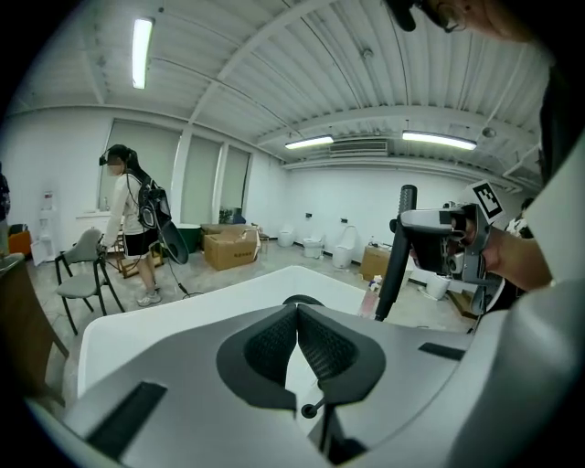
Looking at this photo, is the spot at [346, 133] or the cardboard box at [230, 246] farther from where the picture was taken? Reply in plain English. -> The spot at [346, 133] is the more distant one.
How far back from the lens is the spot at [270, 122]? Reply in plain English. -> 2.54 metres or so.
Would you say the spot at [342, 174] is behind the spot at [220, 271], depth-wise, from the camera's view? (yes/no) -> yes
